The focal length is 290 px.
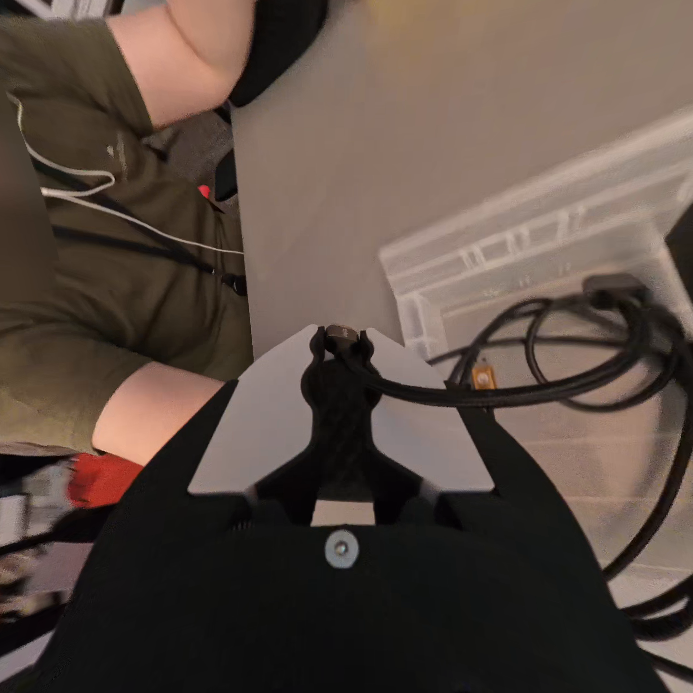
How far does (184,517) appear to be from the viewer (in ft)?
0.192

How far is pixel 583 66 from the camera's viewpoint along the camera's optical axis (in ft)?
0.677

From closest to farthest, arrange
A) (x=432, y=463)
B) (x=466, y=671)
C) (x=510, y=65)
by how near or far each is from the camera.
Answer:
(x=466, y=671) < (x=432, y=463) < (x=510, y=65)

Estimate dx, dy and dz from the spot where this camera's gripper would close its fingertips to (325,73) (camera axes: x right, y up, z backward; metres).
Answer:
(-0.024, 0.317, -0.200)

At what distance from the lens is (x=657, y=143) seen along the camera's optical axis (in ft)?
0.350

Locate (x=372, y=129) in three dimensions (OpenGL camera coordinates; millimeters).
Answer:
(27, 224, -300)

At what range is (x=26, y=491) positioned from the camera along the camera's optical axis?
91.19 inches

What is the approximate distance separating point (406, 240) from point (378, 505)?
0.209 meters

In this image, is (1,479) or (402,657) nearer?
(402,657)

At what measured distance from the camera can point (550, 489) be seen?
64 mm

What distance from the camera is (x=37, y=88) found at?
1.026ft

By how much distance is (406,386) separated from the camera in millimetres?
83

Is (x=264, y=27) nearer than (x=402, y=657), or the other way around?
(x=402, y=657)

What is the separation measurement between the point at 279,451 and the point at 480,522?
0.046m

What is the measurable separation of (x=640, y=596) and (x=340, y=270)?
0.310 metres

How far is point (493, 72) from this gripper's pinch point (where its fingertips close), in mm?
268

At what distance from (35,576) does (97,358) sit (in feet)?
5.578

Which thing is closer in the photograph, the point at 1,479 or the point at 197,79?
the point at 197,79

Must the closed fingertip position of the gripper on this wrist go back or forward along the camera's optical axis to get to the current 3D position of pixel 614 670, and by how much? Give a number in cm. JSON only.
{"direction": "back", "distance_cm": 10.6}

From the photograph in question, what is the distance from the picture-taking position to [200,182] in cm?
186.6

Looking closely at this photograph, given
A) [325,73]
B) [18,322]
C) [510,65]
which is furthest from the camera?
[325,73]

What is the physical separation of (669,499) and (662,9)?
300mm

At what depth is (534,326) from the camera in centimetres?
17.7

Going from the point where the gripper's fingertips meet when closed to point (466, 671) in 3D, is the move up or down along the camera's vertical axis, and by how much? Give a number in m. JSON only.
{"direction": "down", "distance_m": 0.049}

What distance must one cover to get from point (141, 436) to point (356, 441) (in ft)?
0.621

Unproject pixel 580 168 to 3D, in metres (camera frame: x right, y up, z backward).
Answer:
(0.095, 0.072, -0.118)

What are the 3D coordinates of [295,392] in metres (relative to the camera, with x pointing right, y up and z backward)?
(-0.016, -0.014, -0.090)
